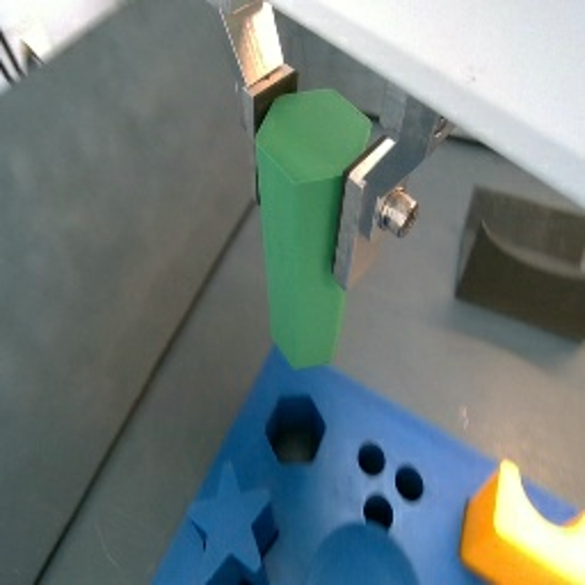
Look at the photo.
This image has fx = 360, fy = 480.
measured depth of the spot at pixel column 129, row 460	0.301 m
est. distance the spot at pixel column 355, row 183 to the spot at pixel column 467, row 113	0.041 m
closer one (the spot at pixel column 467, row 113, the spot at pixel column 577, row 451)	the spot at pixel column 467, row 113
camera depth of the spot at pixel column 355, row 183	0.108 m
which farther the spot at pixel column 55, row 387 or the spot at pixel column 275, row 154	the spot at pixel column 55, row 387
Euclidean the spot at pixel column 55, row 387–the spot at pixel column 129, row 460	0.073 m
